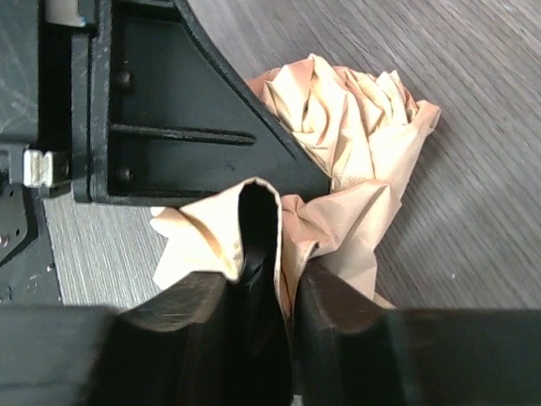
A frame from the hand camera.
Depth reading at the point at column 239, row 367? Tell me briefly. Around 11.3 cm.
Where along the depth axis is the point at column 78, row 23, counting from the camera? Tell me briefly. Depth: 9.9 cm.
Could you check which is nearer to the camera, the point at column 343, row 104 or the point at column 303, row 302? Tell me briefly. Looks like the point at column 303, row 302.
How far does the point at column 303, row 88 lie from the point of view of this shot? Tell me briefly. Approximately 13.4 cm.
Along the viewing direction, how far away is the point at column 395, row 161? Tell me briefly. Close to 13.0 cm.
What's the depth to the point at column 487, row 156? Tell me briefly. Roughly 14.2 cm.
